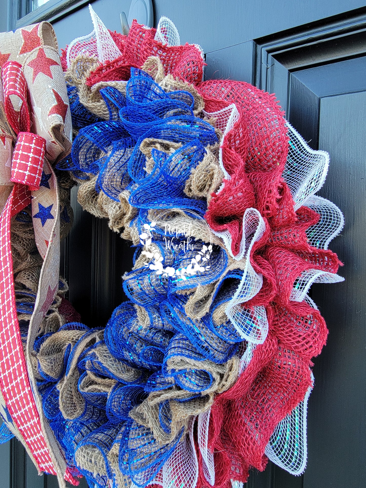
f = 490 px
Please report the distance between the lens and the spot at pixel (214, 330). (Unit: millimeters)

~475 millimeters

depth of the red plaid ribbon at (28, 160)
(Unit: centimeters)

~53.1 centimeters

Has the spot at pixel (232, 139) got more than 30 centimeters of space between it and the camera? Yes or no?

yes

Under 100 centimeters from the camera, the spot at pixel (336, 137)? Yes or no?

yes

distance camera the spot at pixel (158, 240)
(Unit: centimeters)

~49.8 centimeters

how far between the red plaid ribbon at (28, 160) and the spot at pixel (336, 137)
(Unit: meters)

~0.337 meters

